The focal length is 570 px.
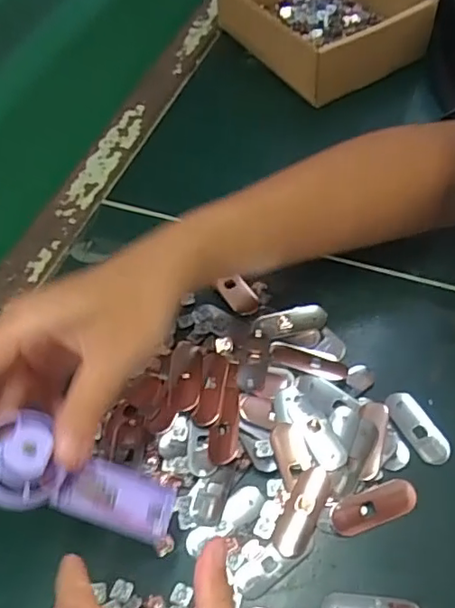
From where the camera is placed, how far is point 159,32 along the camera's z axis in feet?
3.441

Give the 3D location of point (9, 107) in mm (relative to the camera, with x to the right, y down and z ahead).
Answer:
(-343, -304, 956)

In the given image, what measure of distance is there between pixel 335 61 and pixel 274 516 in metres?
0.373

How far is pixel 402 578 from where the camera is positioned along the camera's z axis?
285 mm

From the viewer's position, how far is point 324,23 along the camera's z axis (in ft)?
1.915

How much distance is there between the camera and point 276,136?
528 mm

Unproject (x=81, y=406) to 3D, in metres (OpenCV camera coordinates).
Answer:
(-0.066, 0.047, 0.261)

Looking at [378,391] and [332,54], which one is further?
[332,54]

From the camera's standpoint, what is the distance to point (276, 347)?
37.3cm

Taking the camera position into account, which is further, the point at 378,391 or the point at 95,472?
the point at 378,391

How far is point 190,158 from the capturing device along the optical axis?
0.543 meters

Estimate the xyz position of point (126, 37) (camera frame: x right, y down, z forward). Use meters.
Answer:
(-0.169, -0.446, 1.031)

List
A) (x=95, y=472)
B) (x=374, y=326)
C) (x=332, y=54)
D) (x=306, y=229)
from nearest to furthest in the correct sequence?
1. (x=95, y=472)
2. (x=306, y=229)
3. (x=374, y=326)
4. (x=332, y=54)

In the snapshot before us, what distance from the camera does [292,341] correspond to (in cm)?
37.6

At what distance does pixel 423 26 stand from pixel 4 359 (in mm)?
459

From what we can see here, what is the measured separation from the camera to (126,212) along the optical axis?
1.541 ft

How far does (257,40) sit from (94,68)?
1.855 ft

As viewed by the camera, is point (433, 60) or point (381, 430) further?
point (433, 60)

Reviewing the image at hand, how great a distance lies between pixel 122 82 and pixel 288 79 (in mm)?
616

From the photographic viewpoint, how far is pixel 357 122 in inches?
20.69

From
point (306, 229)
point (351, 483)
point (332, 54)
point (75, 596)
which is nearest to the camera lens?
point (75, 596)

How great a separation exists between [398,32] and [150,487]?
436mm

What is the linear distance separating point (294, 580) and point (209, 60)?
488 mm
